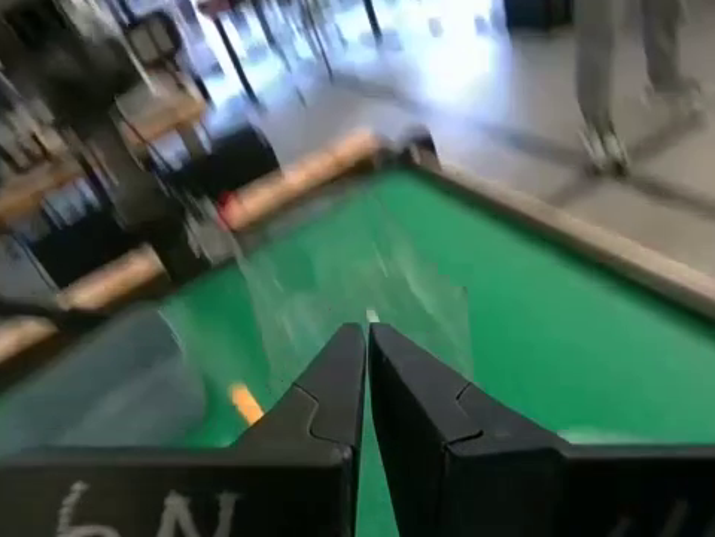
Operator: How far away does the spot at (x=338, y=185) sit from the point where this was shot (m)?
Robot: 0.742 m
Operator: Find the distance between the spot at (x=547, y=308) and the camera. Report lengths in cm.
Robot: 44.9 cm
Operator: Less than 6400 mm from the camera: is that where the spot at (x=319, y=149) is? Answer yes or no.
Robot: Yes
